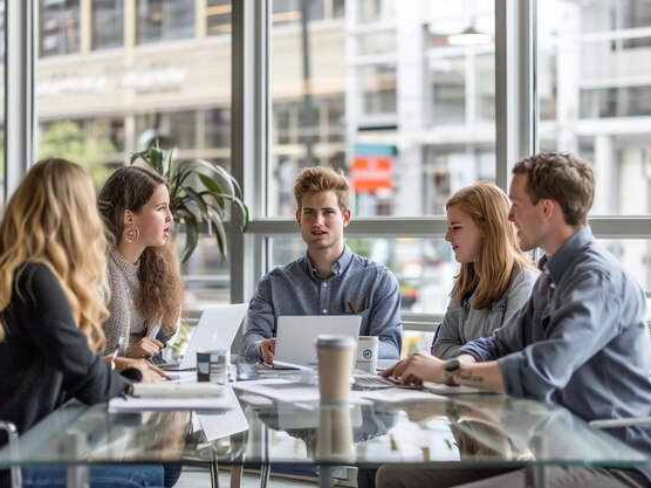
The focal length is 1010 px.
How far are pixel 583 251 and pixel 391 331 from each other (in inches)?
42.8

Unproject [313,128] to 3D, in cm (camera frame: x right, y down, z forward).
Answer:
(-7, -62, 538)

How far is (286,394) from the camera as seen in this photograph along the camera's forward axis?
2.40 metres

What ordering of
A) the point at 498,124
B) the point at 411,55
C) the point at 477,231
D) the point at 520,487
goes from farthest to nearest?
the point at 411,55, the point at 498,124, the point at 477,231, the point at 520,487

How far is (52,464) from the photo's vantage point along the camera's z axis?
1714 millimetres

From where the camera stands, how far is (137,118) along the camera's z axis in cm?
648

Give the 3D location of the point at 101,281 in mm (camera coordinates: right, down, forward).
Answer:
(-533, 89, 2391)

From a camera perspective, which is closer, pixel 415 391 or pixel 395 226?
pixel 415 391

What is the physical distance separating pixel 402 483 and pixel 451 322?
687 millimetres

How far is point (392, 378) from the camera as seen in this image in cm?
268

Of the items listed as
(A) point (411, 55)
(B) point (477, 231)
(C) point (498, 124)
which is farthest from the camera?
(A) point (411, 55)

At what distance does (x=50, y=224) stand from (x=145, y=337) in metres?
0.92

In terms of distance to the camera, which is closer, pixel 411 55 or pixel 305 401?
pixel 305 401

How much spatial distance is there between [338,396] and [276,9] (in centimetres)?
288

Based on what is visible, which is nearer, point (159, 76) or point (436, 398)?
point (436, 398)

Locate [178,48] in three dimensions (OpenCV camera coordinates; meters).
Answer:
(-0.90, -1.20, 6.16)

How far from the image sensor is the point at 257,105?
15.2 ft

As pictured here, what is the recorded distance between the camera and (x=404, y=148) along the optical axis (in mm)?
5986

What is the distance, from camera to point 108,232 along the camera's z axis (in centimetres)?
297

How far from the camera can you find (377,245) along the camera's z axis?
14.8 feet

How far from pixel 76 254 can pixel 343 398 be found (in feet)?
2.24

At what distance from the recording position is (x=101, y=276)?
2.37 meters

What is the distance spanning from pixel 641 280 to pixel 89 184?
239 cm
